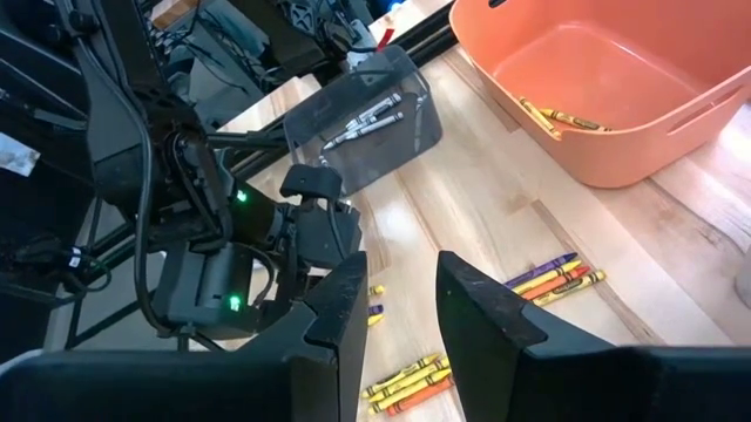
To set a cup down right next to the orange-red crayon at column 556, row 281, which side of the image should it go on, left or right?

right

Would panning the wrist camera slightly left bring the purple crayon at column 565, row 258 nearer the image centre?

no

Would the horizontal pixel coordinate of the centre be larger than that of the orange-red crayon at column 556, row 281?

no

